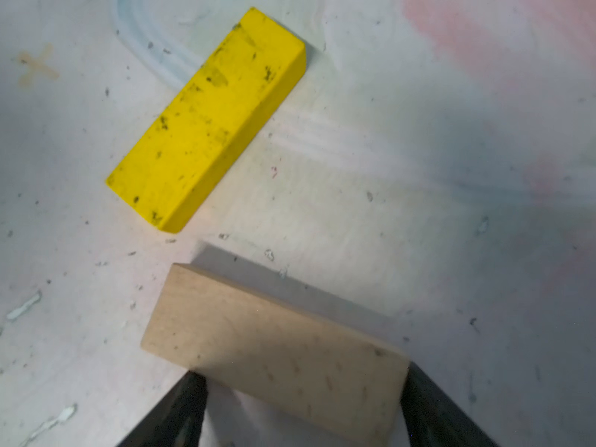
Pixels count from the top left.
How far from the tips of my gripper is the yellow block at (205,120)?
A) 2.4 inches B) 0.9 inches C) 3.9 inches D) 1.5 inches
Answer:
C) 3.9 inches
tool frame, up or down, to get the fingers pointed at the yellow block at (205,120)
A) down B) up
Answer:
B) up
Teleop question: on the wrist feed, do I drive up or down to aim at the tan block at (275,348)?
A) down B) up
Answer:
B) up
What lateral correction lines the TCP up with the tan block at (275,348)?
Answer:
left 0.3 inches
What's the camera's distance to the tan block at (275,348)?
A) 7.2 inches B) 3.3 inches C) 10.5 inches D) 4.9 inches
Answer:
B) 3.3 inches
